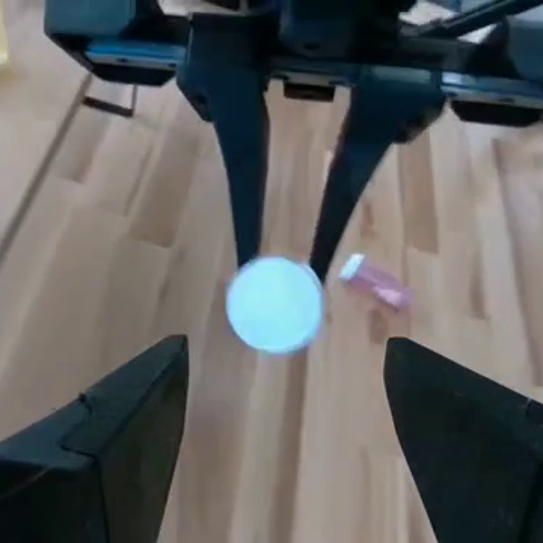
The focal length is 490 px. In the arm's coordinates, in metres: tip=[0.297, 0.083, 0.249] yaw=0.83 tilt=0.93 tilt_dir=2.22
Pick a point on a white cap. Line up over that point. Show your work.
White cap: pixel (273, 303)
Where the gripper would land: (176, 507)
Gap right in the picture ≈ -0.001 m
Gap up in the picture ≈ 0.021 m
Picture right, in the arm's axes = (cos(yaw), sin(yaw)) = (cos(0.83), sin(0.83)) = (0.675, 0.738)
Picture up, in the arm's axes = (-sin(yaw), cos(yaw)) = (-0.738, 0.675)
Move = gap right × picture right + gap up × picture up = -0.001 × (0.675, 0.738) + 0.021 × (-0.738, 0.675) = (-0.016, 0.013) m
Goal = tip + move = (0.297, 0.083) + (-0.016, 0.013) = (0.281, 0.096) m
Distance to move = √((-0.016)² + 0.013²) = 0.021 m
Already lined up (within 0.02 m)? 0.021 ≥ 0.02, so no
